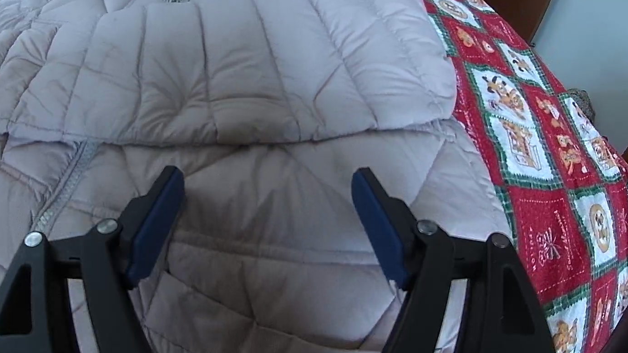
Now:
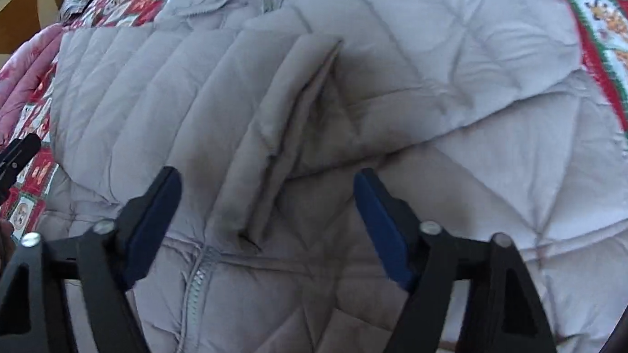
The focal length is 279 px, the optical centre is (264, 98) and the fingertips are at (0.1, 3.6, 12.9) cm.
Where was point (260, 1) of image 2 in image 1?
out of view
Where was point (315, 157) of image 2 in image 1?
[168, 134]
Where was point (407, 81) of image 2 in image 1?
[271, 90]
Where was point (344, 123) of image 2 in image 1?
[203, 112]
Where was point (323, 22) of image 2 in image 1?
[216, 24]
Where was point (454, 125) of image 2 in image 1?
[305, 135]
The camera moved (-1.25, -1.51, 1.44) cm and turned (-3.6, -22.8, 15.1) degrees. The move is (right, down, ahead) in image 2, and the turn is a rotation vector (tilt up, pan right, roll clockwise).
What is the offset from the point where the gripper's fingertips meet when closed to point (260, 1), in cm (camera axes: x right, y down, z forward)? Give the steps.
In image 1: out of view, so can't triangulate
Depth by eye: about 28.1 cm
Right of the camera: about -0.3 cm
Down from the camera: about -10.2 cm
Offset = (right, down, depth) - fingertips = (-0.3, -10.2, 28.1) - (0.1, 3.6, 12.9) = (-0.4, -13.8, 15.2) cm
Is that point where the fingertips would close? no
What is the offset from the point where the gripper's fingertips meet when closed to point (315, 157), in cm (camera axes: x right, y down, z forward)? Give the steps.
In image 1: (168, 134)
Lens distortion: small
With the camera's turn undone = (168, 134) rotated by (3.6, 22.8, -15.1) degrees = (291, 123)
Parallax in y = 123 - 157 = -34 px
Pixels from centre = 123 - 98 = 25 px
Depth = (focal length * move down - pixels from centre * move ahead) / parallax = (279 * (-1.51) - 25 * 1.44) / (-34) = (-421.29 - 36) / (-34) = -457.29 / (-34) = 13.4 cm
Right of the camera = (x - centre x) * depth / focal length = (315 - 264) * 13.4 / 279 = 2.4 cm
Down from the camera = (y - centre y) * depth / focal length = (157 - 98) * 13.4 / 279 = 2.8 cm
Offset = (right, down, depth) - fingertips = (2.4, 2.8, 13.4) - (0.1, 3.6, 12.9) = (2.3, -0.8, 0.5) cm
Is that point where the fingertips would close? maybe
